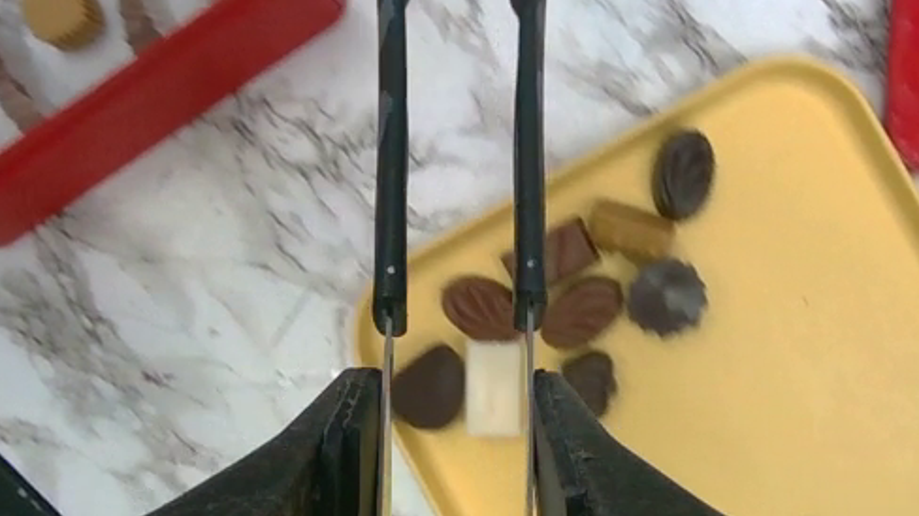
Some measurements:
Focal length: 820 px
Suppose a half-photo thumbnail must include the dark oval chocolate at [684, 164]. Which half, left or right, should it show?
right
If the picture were flipped upside down, would the brown chocolate at [584, 307] be below the dark oval chocolate at [684, 164]?
no
